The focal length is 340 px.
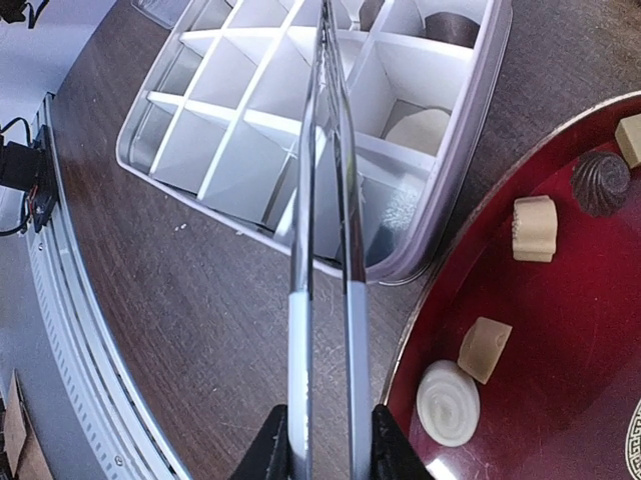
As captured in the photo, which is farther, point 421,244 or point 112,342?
point 112,342

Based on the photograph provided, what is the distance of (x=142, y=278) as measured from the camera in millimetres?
228

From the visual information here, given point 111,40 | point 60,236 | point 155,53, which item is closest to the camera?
point 155,53

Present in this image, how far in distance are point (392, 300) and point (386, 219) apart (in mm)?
37

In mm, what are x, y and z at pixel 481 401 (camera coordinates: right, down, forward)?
(67, 71, 124)

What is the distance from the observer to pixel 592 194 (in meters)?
0.109

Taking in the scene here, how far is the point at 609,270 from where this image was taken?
0.356 ft

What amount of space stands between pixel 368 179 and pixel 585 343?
12.3 centimetres

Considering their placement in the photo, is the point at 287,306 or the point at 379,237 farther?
the point at 287,306

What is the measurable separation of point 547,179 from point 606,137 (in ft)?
0.121

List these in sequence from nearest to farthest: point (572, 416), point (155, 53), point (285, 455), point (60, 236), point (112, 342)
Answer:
point (285, 455) → point (572, 416) → point (112, 342) → point (155, 53) → point (60, 236)

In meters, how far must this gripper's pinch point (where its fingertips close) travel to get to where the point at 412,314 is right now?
0.049

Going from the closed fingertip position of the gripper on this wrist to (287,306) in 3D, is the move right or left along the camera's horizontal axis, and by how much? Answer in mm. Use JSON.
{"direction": "left", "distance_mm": 21}

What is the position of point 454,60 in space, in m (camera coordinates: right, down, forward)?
(0.047, -0.064, 0.106)

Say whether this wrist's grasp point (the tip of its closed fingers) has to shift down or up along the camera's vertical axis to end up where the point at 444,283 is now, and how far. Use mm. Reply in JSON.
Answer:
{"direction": "up", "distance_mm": 37}

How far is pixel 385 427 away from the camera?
6.7 centimetres

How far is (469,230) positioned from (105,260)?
283 mm

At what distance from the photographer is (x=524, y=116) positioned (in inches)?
5.35

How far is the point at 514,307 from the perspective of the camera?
0.125 m

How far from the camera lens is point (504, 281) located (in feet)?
0.421

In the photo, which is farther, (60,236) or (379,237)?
(60,236)

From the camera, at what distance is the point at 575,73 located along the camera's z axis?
0.412 feet

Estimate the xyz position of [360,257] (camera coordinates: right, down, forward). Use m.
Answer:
(0.007, 0.004, 0.069)

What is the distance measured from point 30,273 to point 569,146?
0.564 meters

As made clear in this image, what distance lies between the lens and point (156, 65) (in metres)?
0.173

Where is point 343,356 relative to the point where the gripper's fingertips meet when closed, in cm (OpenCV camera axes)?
(0.7, 0.3, 6.6)

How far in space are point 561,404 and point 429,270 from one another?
87mm
